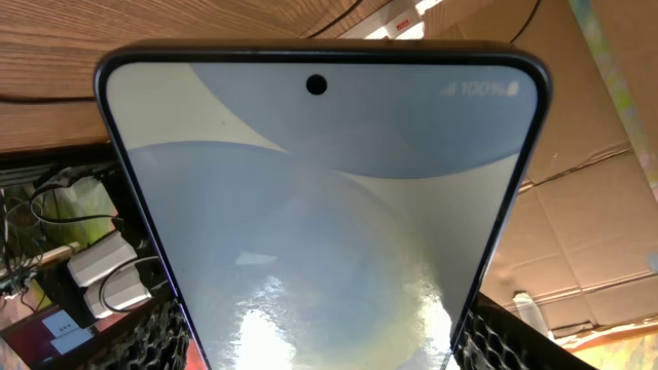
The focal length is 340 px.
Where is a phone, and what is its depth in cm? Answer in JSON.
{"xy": [325, 155], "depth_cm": 6.0}
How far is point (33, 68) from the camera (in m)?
0.250
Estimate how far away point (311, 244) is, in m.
0.072
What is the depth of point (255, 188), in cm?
6.4
